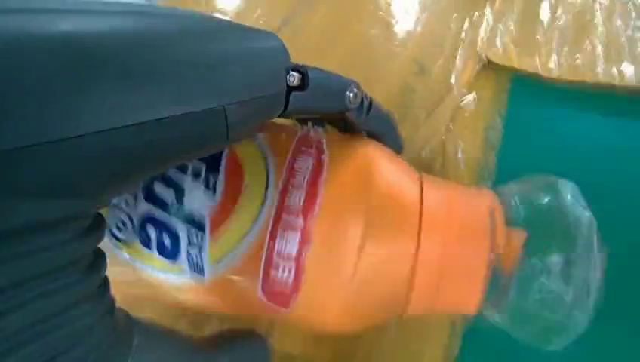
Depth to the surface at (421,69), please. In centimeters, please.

approximately 19.6 centimeters

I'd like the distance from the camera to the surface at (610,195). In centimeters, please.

approximately 15.3 centimeters

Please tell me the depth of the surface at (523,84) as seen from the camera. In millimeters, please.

approximately 185 millimeters

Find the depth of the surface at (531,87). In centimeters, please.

approximately 18.3 centimeters

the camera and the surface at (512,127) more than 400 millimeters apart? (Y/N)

N

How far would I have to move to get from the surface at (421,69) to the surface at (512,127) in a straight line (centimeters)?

approximately 6.2 centimeters

